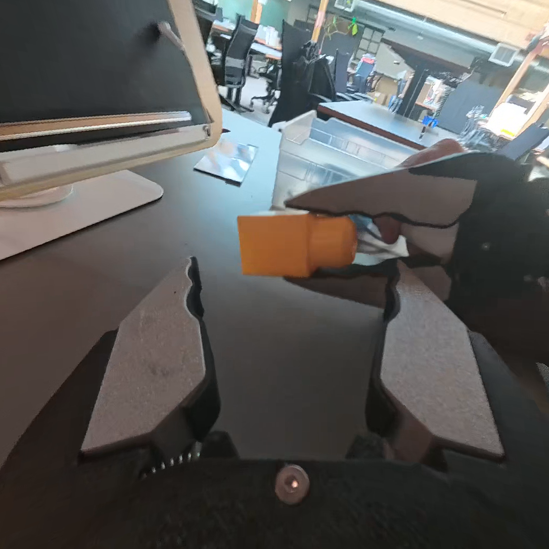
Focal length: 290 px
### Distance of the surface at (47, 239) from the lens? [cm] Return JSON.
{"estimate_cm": 26}

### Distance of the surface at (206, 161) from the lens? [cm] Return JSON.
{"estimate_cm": 48}

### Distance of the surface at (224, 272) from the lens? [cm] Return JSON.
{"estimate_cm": 28}

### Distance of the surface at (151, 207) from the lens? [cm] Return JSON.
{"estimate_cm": 34}

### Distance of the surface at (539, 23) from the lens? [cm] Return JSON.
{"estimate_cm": 464}

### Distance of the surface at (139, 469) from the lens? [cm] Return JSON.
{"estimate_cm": 6}

